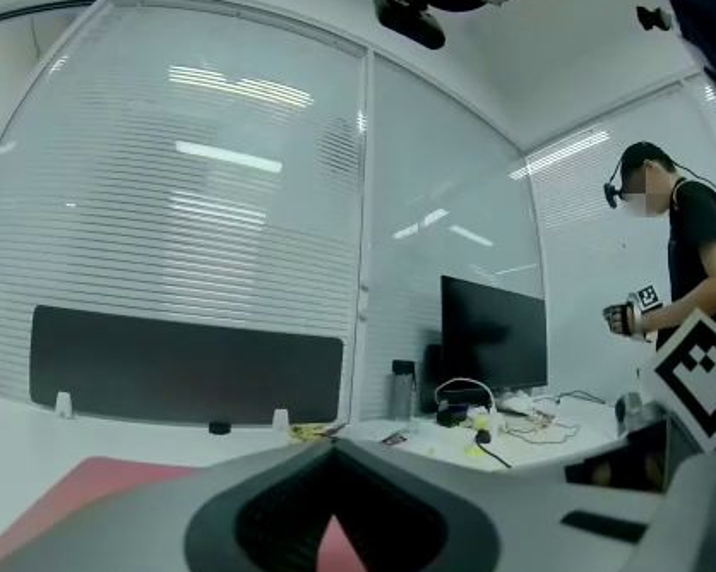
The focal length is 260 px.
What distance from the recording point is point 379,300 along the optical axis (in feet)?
2.735

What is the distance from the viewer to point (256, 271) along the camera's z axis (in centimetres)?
65.8

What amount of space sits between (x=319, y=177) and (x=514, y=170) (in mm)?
1469

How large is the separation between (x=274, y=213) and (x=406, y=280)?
0.490 m

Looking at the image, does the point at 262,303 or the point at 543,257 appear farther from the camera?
the point at 543,257

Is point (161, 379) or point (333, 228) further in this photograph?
point (333, 228)

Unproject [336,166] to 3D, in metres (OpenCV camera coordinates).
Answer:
(-0.068, -0.411, 0.856)

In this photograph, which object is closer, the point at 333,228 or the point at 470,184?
the point at 333,228

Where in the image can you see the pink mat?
[105, 485]

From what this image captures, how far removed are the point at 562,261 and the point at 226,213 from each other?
1.805 meters

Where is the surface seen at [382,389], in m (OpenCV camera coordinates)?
(0.084, 0.330, 0.783)

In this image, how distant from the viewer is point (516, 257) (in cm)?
134.9

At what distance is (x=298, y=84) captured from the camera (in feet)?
2.802

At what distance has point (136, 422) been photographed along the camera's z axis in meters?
0.412

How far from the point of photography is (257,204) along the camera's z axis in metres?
0.694

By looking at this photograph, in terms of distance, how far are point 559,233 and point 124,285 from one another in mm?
2123

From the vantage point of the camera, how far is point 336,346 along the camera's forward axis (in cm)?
69.0

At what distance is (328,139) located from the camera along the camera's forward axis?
2.833 feet
